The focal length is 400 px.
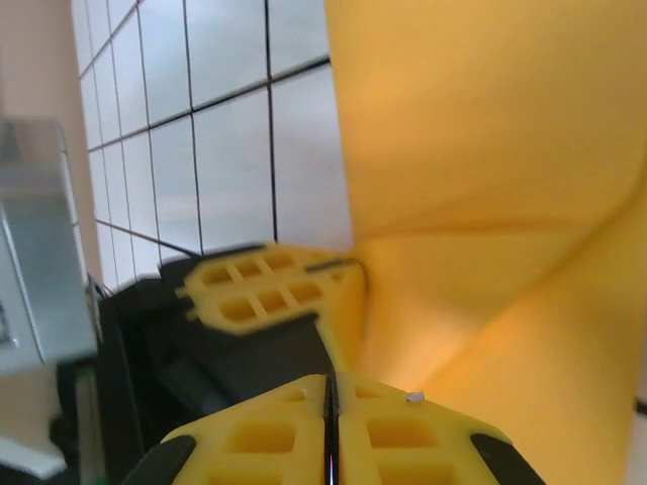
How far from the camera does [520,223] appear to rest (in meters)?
0.11

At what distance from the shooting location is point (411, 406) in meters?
0.07

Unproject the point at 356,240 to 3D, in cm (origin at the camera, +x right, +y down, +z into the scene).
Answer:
(1.3, -0.2, 15.8)

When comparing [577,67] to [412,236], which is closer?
[577,67]

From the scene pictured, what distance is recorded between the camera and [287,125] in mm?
185

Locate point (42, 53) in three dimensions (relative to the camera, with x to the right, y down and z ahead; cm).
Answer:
(-40.2, -27.8, 56.7)

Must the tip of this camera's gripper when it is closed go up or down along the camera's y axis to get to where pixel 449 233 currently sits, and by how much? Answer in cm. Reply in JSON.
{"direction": "up", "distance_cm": 3.8}

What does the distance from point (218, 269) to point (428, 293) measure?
0.238ft

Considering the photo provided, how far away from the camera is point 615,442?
0.10m

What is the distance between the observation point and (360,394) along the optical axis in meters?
0.08

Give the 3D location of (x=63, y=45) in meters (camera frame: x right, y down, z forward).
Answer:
(-0.380, -0.293, 0.577)

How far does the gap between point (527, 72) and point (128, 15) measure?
373mm

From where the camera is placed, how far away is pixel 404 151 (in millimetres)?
134

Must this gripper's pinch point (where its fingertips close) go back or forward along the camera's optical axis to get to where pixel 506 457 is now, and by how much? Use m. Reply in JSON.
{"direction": "back", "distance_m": 0.037}

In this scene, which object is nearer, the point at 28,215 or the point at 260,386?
the point at 28,215

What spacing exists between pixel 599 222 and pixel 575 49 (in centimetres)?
4.1

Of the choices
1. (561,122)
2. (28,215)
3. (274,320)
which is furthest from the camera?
(274,320)

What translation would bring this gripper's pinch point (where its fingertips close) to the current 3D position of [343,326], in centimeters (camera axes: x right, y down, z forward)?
(0.4, -0.8, 3.8)

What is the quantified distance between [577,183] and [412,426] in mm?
70

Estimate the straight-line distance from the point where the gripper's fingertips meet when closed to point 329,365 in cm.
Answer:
3.2

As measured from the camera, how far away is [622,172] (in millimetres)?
88

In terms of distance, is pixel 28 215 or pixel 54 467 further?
pixel 54 467

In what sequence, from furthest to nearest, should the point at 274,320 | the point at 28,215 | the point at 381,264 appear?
the point at 381,264 > the point at 274,320 > the point at 28,215

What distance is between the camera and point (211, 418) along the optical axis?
6.8 cm

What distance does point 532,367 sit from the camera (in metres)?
0.11

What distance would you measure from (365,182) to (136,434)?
0.352 feet

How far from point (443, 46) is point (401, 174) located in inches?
1.59
